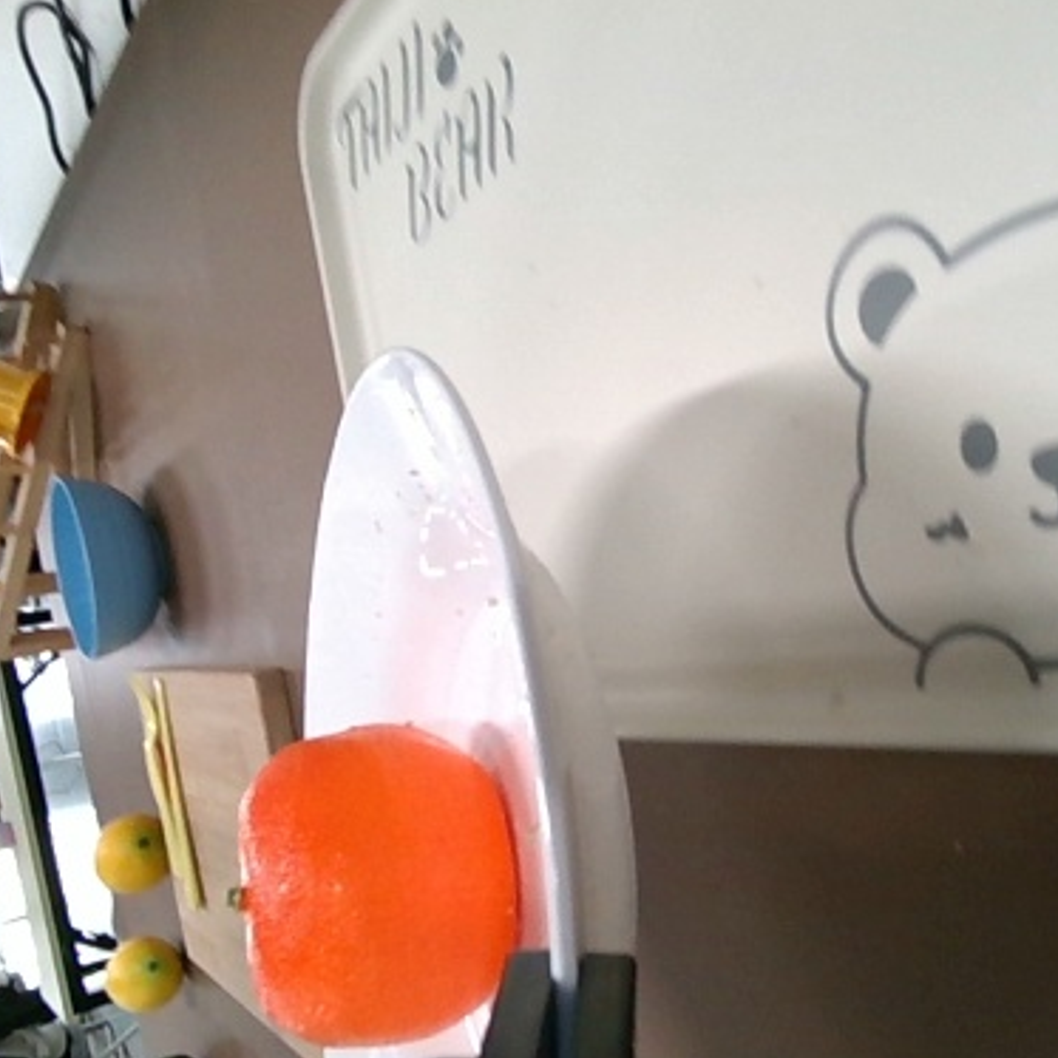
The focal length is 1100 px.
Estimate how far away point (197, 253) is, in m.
0.61
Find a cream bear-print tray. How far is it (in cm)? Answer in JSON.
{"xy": [954, 336], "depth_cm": 22.2}
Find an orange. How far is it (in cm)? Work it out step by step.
Pixel: (372, 829)
Endpoints: (369, 726), (385, 1041)
Size in the image = sqrt((385 - 369)^2 + (1041 - 726)^2) = 315 px
Physical size ≈ 6.1 cm
Distance from the camera = focal length * physical size / size in the image = 1100 * 6.1 / 315 = 21.3 cm
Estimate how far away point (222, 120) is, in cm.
54.8
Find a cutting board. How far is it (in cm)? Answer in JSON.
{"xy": [228, 716], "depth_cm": 65.7}
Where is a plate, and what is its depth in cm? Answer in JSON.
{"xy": [443, 633], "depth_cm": 25.3}
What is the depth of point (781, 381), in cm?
26.4
